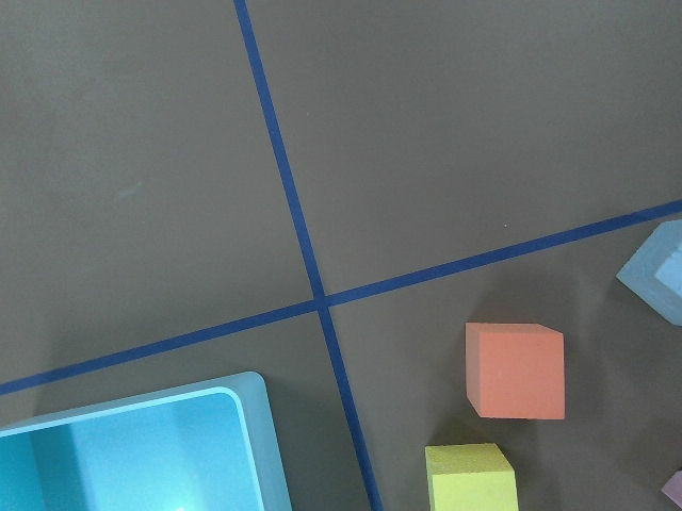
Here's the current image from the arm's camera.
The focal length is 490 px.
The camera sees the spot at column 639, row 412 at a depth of 411 mm.
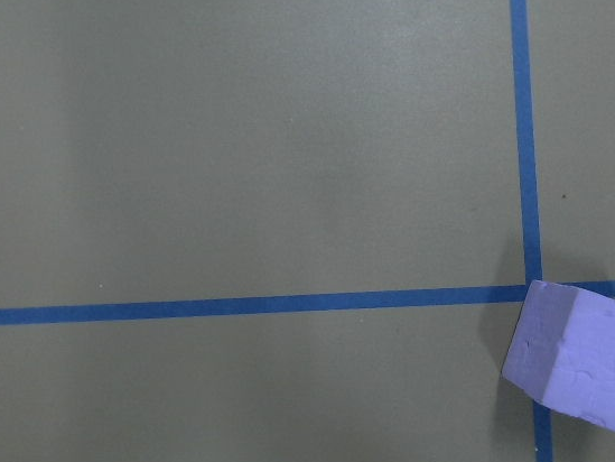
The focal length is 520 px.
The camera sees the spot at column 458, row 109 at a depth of 316 mm.
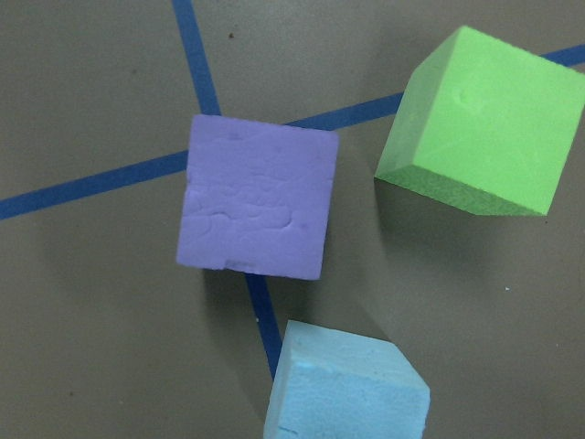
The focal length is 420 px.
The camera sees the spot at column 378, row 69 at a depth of 227 mm.
